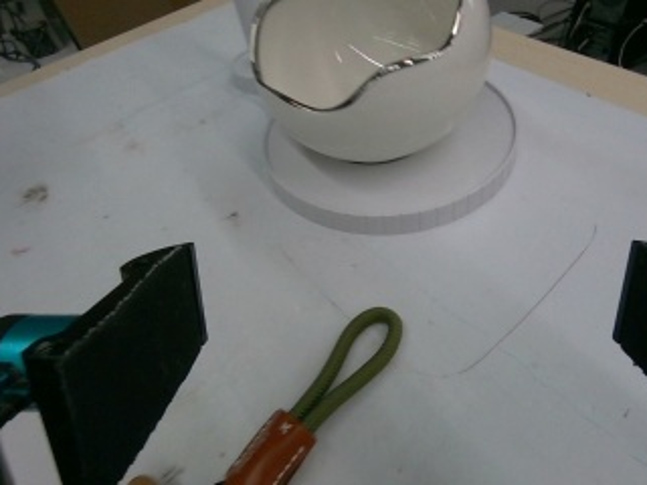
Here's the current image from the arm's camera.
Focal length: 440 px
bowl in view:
yes
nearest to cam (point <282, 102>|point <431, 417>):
point <431, 417>
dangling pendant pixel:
not in the image
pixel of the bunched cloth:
bunched cloth not found
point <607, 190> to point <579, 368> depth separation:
6 cm
